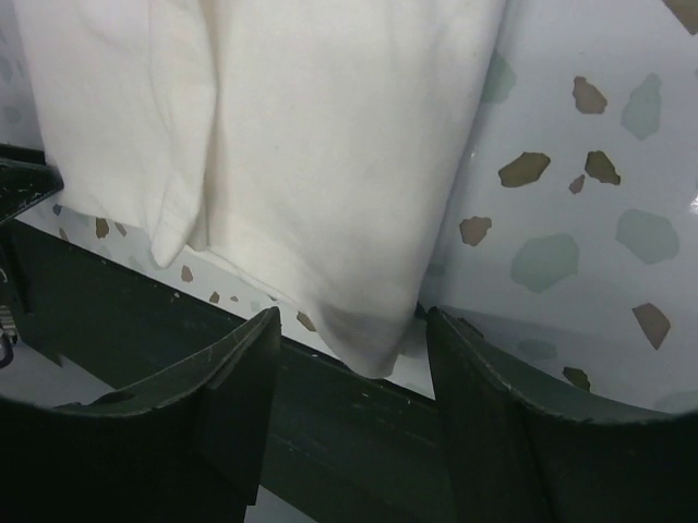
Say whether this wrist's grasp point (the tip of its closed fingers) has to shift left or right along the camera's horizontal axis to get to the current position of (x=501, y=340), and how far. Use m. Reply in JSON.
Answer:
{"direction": "right", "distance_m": 0.048}

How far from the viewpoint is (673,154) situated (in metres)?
0.098

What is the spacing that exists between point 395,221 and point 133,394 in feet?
0.279

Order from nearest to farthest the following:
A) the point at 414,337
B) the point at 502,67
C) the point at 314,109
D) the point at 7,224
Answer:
1. the point at 502,67
2. the point at 314,109
3. the point at 414,337
4. the point at 7,224

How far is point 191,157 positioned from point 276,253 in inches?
1.96

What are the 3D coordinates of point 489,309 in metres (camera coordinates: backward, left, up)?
(-0.138, -0.042, -0.013)

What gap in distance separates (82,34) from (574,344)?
228 mm

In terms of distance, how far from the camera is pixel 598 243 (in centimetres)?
11.3

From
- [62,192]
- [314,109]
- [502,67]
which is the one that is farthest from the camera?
[62,192]

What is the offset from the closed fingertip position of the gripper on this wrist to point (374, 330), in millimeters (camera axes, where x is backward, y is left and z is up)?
(-1, -7, -4)

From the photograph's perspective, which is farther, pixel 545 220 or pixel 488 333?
pixel 488 333

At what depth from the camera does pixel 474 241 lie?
0.430ft

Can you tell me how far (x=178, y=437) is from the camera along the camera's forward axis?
0.216ft

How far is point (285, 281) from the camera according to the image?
169 mm

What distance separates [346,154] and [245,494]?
0.325 feet

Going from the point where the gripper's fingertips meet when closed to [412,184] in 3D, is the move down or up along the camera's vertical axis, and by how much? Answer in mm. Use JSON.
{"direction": "up", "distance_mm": 42}

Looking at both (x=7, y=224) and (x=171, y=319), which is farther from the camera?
(x=7, y=224)

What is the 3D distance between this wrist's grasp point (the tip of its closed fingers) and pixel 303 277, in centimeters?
2.7

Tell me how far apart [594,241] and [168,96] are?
153 mm

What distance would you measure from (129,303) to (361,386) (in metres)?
0.164

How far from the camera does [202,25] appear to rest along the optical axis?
0.144 metres

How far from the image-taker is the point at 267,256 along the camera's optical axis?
17.1 cm

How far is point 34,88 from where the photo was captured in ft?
0.672

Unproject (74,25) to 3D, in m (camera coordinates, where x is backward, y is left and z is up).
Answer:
(-0.182, 0.122, 0.104)

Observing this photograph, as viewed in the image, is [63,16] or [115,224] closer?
[63,16]

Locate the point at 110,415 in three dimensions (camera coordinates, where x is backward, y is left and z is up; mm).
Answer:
(-50, 29, -17)

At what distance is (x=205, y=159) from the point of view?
0.548ft
